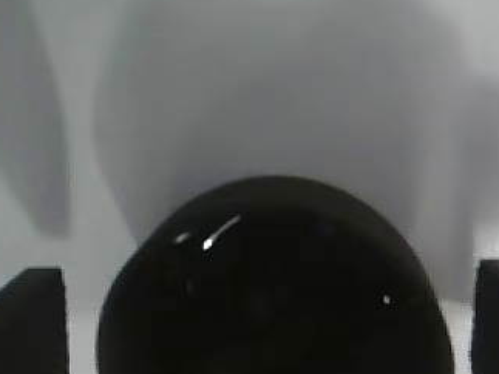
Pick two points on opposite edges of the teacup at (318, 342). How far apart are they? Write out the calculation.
Physical size ≈ 5.0 cm
Endpoints: (98, 342), (450, 342)
Size in pixels = 450 - 98 = 352 px
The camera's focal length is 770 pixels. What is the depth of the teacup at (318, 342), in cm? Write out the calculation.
Distance from the camera = focal length * physical size / size in pixels = 770 * 5.0 / 352 = 10.9 cm
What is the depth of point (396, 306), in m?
0.108
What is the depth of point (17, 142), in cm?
13.2
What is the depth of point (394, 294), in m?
0.107
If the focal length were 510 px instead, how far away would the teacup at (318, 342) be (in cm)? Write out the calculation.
Distance from the camera = focal length * physical size / size in pixels = 510 * 5.0 / 352 = 7.2 cm
